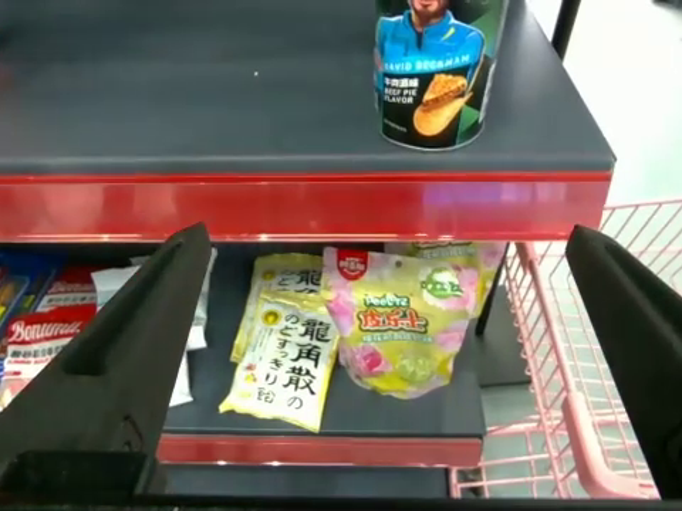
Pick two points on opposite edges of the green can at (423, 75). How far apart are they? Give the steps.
Physical span: about 6.0 cm
Edges: (374, 75), (490, 75)
Span in pixels = 490 - 374 = 116 px
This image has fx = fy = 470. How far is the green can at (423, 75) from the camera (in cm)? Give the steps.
Depth = focal length * physical span / span in pixels = 470 * 6.0 / 116 = 24.3 cm
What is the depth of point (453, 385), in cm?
61.4
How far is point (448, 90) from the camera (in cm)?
23.9
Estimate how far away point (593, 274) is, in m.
0.114
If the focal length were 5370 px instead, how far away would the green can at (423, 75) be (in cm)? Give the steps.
Depth = focal length * physical span / span in pixels = 5370 * 6.0 / 116 = 277.8 cm
